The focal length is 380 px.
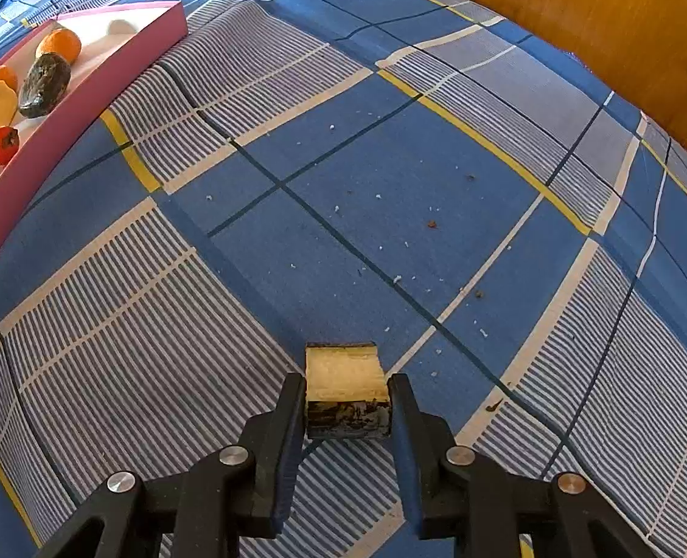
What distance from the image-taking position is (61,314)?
0.132 m

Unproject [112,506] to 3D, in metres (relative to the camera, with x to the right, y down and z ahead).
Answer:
(-0.047, 0.046, 0.055)

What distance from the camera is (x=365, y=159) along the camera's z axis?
0.185m

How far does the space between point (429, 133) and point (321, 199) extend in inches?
3.10

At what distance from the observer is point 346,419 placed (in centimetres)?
11.0

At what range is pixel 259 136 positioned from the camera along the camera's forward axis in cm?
18.5

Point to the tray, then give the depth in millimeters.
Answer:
[82,93], 158 millimeters

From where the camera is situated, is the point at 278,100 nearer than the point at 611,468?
No

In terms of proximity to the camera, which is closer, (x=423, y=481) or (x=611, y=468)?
(x=423, y=481)

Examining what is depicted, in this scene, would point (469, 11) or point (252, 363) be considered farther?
point (469, 11)

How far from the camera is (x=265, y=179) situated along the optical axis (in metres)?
0.173

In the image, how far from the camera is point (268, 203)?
0.168 meters

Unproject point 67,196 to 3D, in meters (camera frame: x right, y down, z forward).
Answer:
(-0.139, -0.042, 0.148)

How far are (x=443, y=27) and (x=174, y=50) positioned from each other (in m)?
0.217

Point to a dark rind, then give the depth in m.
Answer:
[347, 388], 0.112 m

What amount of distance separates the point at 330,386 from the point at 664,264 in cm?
22.5

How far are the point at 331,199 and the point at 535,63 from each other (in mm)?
239

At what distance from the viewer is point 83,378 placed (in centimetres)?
12.2

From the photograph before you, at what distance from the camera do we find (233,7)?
232 mm

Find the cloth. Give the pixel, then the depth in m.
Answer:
[414, 200], 0.177 m
